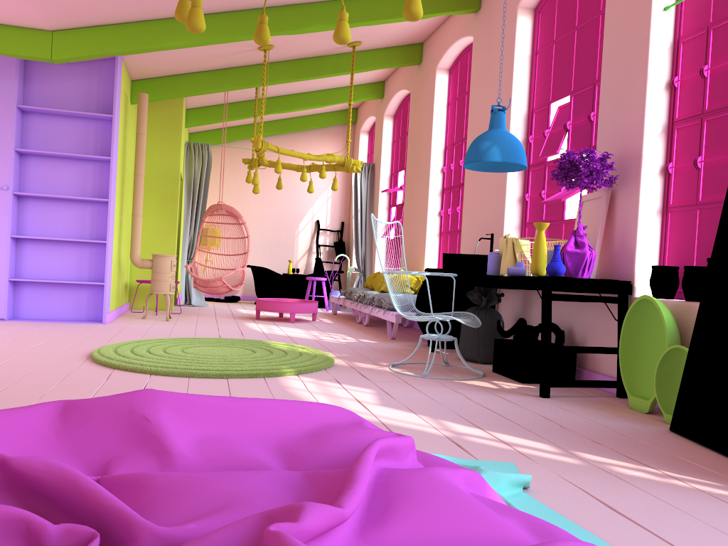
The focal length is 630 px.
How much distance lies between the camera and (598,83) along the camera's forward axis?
17.3 ft

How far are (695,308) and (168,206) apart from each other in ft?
24.5

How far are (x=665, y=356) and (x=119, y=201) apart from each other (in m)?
6.36

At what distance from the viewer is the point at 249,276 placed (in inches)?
506

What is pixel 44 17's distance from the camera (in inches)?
229

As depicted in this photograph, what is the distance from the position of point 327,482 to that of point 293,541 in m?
0.58

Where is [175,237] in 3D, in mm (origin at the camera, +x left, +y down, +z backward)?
(2799, -640, -9350)

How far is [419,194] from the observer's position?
9.01 metres

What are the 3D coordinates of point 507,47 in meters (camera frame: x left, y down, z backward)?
(-1.48, -2.40, -6.52)

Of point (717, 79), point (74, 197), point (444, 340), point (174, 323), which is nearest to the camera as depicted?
point (717, 79)

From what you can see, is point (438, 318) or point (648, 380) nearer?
point (648, 380)

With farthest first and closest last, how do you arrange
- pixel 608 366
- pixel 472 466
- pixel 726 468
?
1. pixel 608 366
2. pixel 726 468
3. pixel 472 466

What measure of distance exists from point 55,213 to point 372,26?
14.6ft

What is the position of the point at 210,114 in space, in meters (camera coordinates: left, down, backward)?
(2.55, -2.75, -10.43)

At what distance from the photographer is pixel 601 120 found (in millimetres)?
4877

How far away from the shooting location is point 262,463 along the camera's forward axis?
52.9 inches

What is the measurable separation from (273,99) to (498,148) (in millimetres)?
6576

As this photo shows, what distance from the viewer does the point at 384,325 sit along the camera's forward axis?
905cm

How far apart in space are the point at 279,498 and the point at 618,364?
385cm

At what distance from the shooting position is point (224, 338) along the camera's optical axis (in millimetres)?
6473

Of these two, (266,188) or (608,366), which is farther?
(266,188)

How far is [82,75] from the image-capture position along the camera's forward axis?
717 centimetres

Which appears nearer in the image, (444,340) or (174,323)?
(444,340)
